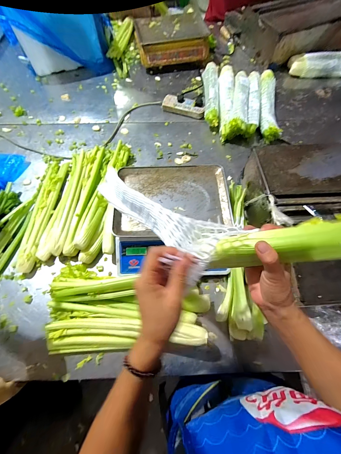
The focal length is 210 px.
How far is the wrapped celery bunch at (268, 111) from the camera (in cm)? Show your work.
Edges: (264, 70), (272, 141)
Real size ≈ 30.5 cm
Size in the image = √((272 − 264)² + (141 − 70)²) = 71 px
Depth = focal length × real size / size in the image = 210 × 30.5 / 71 = 90.2 cm
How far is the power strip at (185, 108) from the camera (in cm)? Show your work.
Edges: (162, 101), (204, 112)
Real size ≈ 18.6 cm
Size in the image = √((204 − 162)² + (112 − 101)²) = 43 px
Depth = focal length × real size / size in the image = 210 × 18.6 / 43 = 90.8 cm
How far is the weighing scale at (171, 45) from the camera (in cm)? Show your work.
Edges: (136, 42), (209, 32)
Real size ≈ 37.6 cm
Size in the image = √((209 − 136)² + (42 − 32)²) = 74 px
Depth = focal length × real size / size in the image = 210 × 37.6 / 74 = 106.7 cm
